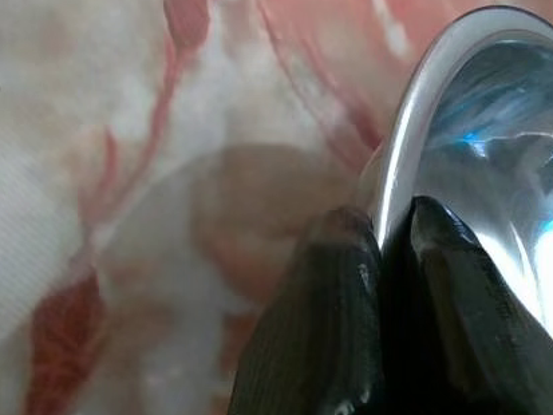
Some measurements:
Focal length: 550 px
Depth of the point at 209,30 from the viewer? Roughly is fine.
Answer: Looks like 165 mm.
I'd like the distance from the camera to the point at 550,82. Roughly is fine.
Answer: Depth: 158 mm.
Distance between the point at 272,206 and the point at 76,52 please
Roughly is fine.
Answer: Close to 67 mm.
